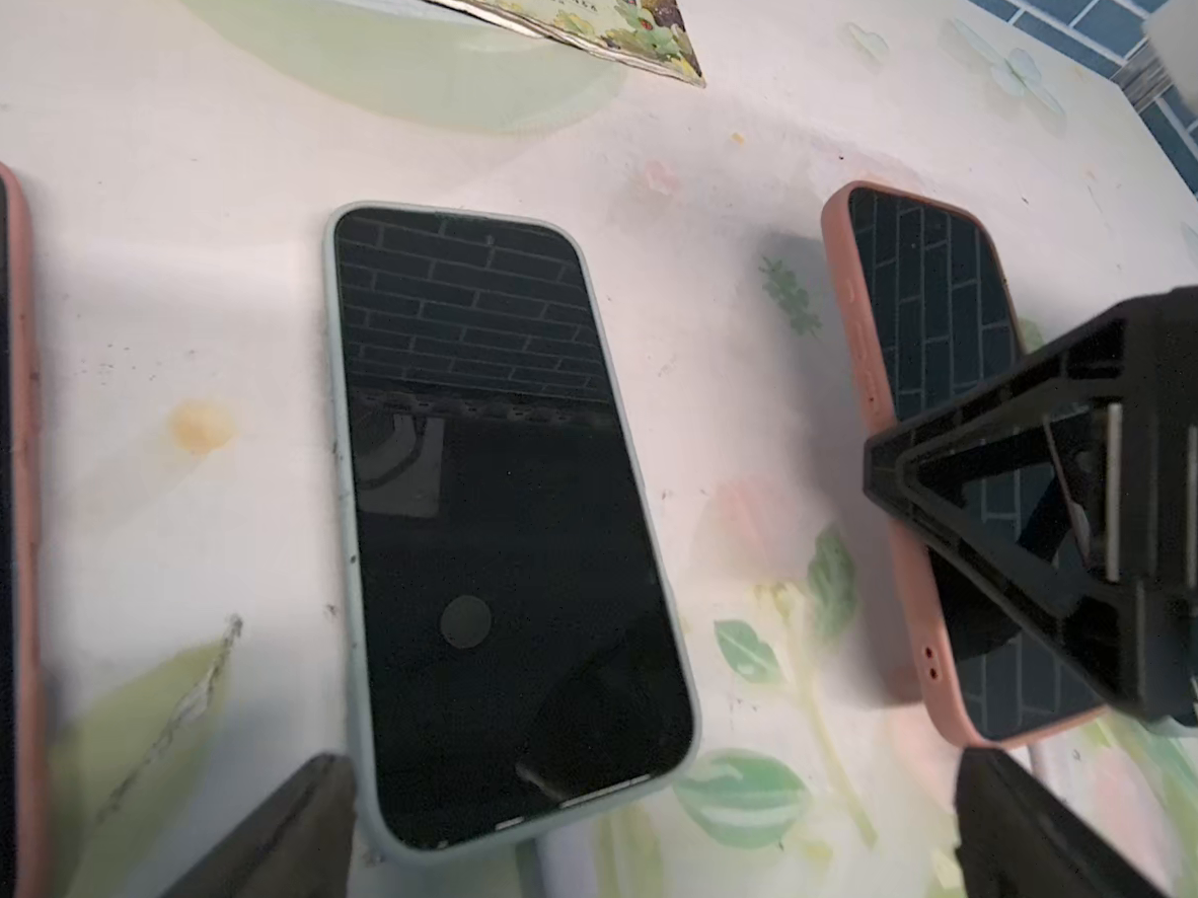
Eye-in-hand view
The span of the mint-cased phone from edge to edge is seven centimetres.
Of the mint-cased phone and the pink case, the more remote from the camera is the pink case.
The longest visible dimension of the mint-cased phone is fifteen centimetres.
